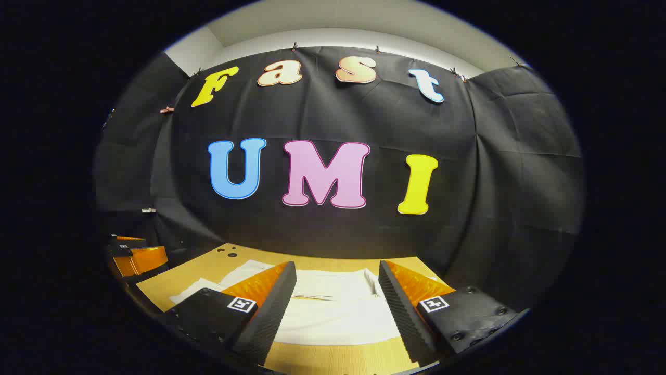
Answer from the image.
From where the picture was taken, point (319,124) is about 0.663 m away.
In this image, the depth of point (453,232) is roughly 0.722 m.
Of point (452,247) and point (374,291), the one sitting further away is point (452,247).
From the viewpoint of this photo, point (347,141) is 0.671 m away.
